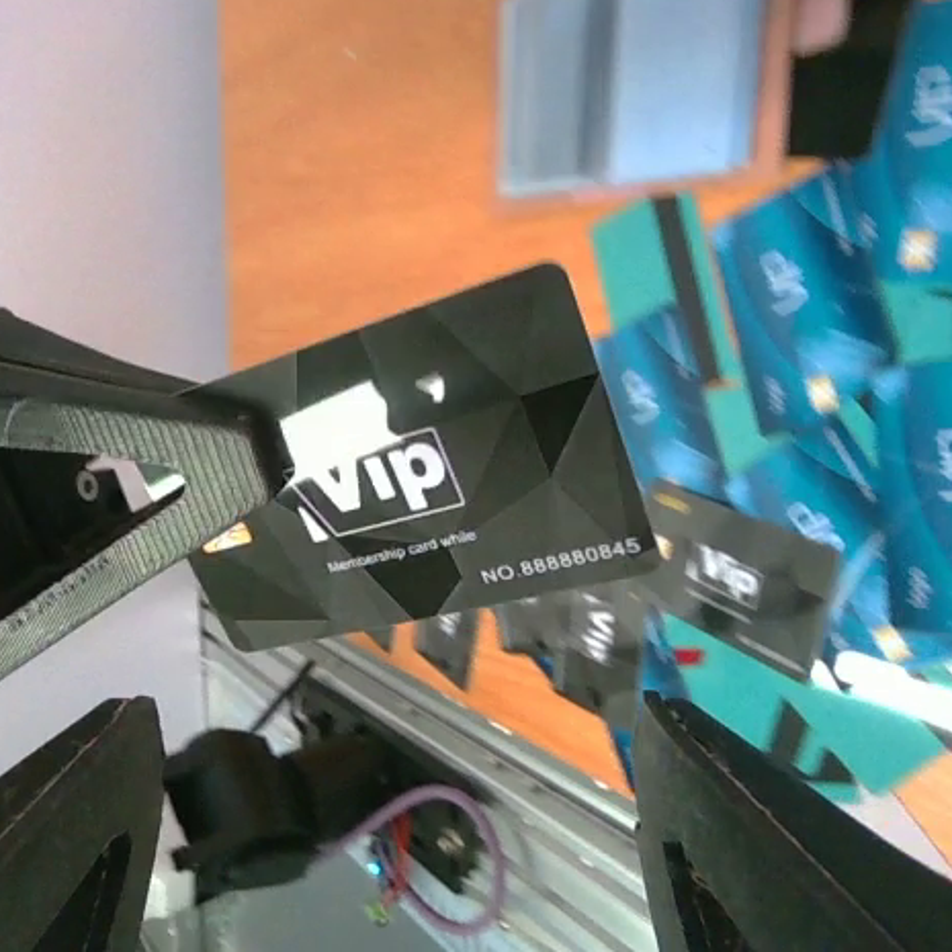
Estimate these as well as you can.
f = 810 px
Input: If the black card located at (500, 496) were moved to exactly where the dark card located at (445, 639) is, would it look bigger in the photo?
Output: no
Input: Does the black card located at (500, 496) miss out on being the less distant of it and the dark card located at (445, 639) from the lens?
Output: no
